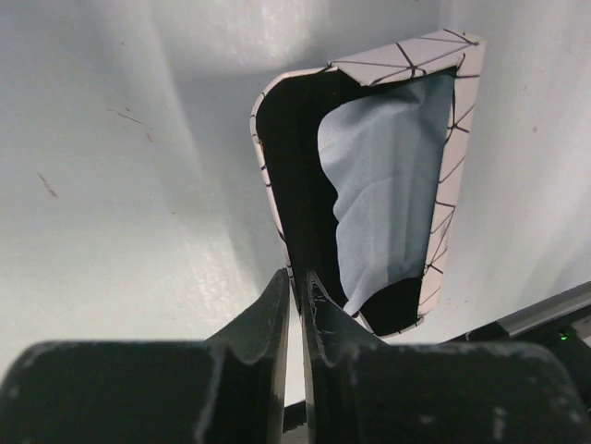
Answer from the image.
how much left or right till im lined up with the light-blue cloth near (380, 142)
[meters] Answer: Right by 0.038 meters.
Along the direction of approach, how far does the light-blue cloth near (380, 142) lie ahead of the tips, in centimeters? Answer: 4.8 centimeters.
